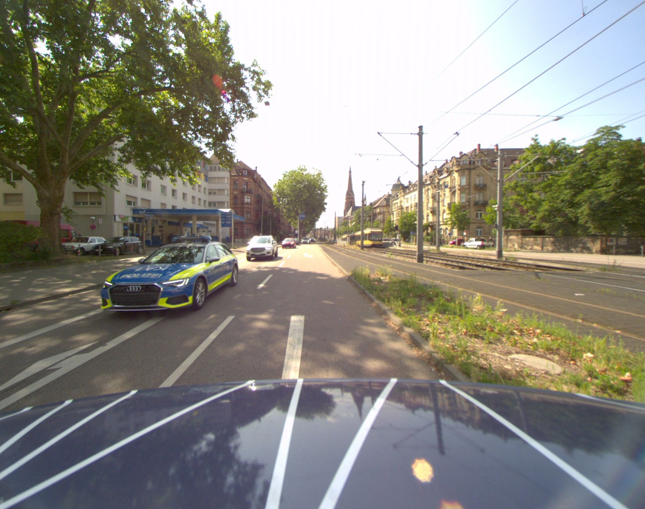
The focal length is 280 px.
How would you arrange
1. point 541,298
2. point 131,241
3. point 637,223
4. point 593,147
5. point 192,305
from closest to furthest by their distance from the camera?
point 192,305 < point 541,298 < point 131,241 < point 637,223 < point 593,147

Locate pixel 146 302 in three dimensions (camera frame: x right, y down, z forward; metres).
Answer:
(-3.34, 0.90, 5.00)

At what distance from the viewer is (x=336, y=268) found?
1415cm

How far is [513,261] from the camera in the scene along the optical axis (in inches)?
748

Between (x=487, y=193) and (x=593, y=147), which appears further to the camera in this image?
(x=487, y=193)

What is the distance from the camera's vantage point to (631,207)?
29895 mm

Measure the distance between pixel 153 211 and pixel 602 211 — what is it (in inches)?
1870

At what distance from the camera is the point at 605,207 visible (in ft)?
87.5

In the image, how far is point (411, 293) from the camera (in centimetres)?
752

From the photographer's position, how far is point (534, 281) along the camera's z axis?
10.0 metres

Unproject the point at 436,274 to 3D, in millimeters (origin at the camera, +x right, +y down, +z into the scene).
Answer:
(4541, 780, 11781)

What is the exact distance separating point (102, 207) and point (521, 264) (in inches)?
1551

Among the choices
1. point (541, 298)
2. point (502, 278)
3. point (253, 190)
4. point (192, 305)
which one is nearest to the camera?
point (192, 305)

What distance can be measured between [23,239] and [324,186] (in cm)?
6638

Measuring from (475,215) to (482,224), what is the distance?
8.63 feet

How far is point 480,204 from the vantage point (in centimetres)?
6028

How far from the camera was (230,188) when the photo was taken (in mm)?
61712

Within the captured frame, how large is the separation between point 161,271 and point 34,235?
10816 millimetres

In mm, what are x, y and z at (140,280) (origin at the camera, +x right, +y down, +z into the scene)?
(-3535, 495, 5072)

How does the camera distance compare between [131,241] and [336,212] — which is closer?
[131,241]

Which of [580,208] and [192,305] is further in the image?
[580,208]

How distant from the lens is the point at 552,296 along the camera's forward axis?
765 cm

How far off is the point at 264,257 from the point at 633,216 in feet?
102
